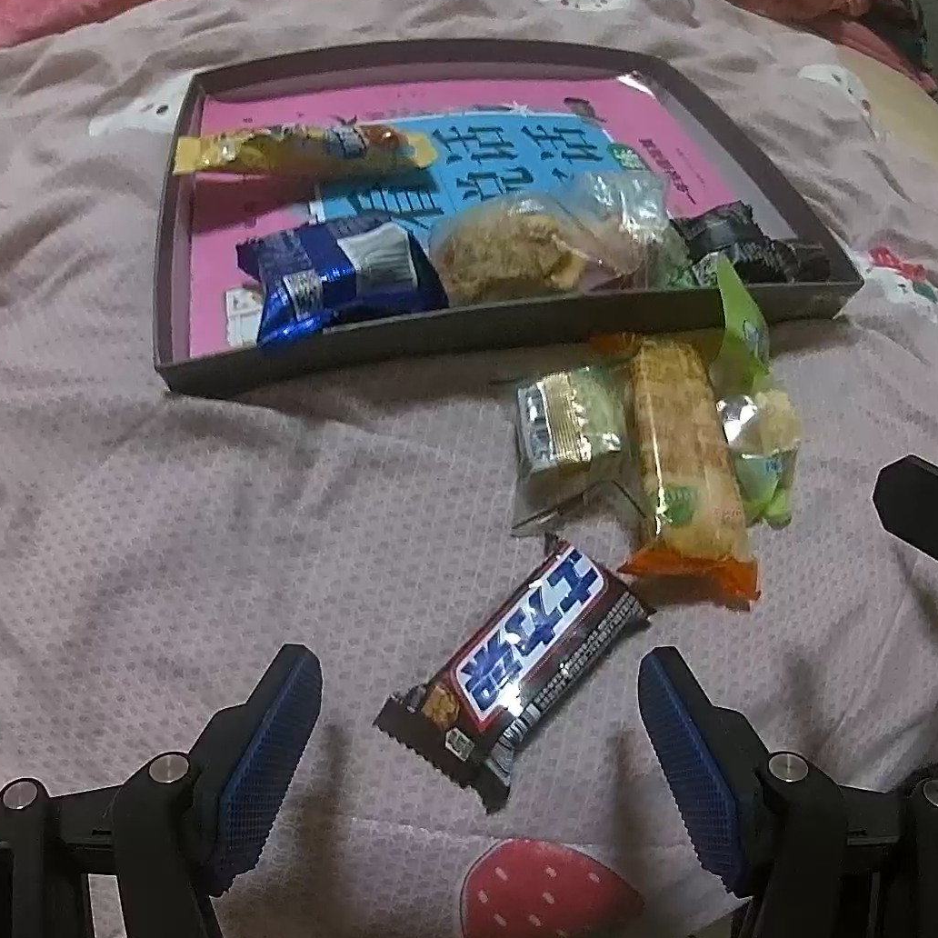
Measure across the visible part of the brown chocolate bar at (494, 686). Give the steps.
Physical size ~ 7.4 cm
Endpoints: (433, 767), (592, 560)
Size in pixels = sqrt((592 - 433)**2 + (767 - 560)**2) = 261 px
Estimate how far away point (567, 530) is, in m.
0.176
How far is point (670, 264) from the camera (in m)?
0.194
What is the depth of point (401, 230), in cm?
16.5
